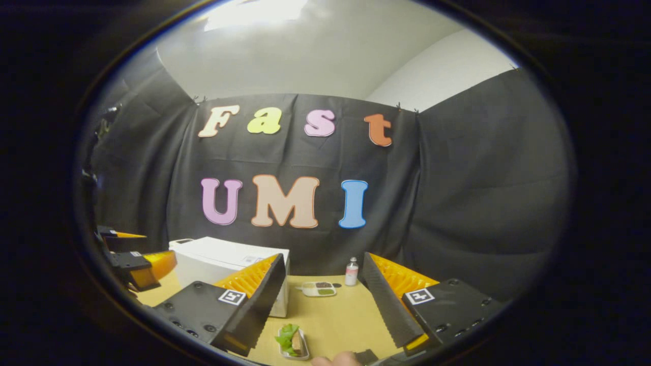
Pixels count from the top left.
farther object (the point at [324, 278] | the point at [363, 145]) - The point at [363, 145]
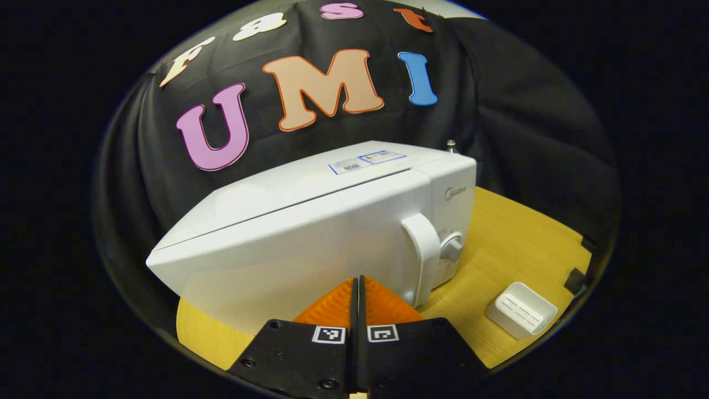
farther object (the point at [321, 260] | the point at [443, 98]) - The point at [443, 98]
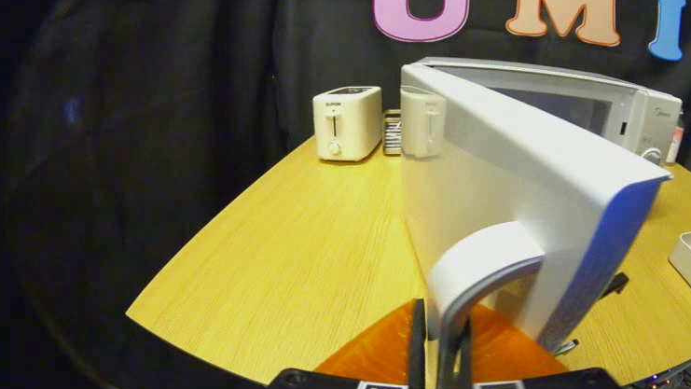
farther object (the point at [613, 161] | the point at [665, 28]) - The point at [665, 28]
